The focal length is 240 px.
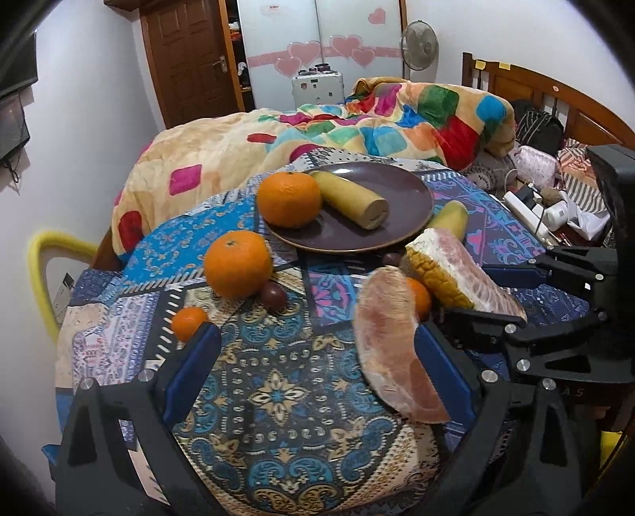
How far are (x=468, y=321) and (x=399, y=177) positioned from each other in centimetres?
22.6

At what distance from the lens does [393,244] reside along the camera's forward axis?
197 mm

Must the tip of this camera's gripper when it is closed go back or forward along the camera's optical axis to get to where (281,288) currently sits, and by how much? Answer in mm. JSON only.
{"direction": "forward", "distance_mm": 62}

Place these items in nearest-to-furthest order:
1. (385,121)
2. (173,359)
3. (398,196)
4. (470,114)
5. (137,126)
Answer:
1. (173,359)
2. (398,196)
3. (470,114)
4. (385,121)
5. (137,126)

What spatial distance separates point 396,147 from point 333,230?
1.364 feet

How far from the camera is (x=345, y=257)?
22.2 cm

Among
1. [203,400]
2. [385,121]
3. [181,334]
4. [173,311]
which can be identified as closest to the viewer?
[203,400]

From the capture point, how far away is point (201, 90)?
1.834m

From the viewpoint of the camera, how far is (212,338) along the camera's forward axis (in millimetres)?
96

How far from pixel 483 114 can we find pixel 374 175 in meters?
0.476

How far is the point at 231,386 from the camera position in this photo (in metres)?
0.145

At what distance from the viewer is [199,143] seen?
604 millimetres

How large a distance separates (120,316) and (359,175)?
0.349 meters

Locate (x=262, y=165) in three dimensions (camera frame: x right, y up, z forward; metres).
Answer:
(-0.116, 0.191, 0.480)

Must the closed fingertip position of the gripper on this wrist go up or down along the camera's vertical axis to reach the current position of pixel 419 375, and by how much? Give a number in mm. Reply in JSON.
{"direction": "down", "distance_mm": 30}

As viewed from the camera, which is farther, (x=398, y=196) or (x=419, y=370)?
(x=398, y=196)

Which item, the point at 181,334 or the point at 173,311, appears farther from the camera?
the point at 173,311

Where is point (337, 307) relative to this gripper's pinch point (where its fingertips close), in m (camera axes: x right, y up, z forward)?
(0.015, -0.005, 0.055)

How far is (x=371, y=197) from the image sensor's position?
22.4 cm

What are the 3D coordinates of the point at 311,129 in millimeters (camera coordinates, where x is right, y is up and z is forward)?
(-21, 376, 657)

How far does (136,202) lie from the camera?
0.507 meters

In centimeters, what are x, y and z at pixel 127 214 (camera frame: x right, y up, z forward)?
(-50.9, 11.0, 49.8)

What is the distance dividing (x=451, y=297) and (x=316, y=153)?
39.5 cm

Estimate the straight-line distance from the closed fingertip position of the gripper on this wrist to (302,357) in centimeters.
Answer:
4.6

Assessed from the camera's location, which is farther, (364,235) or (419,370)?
(364,235)

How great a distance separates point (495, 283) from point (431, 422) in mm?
104

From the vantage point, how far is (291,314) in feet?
0.612
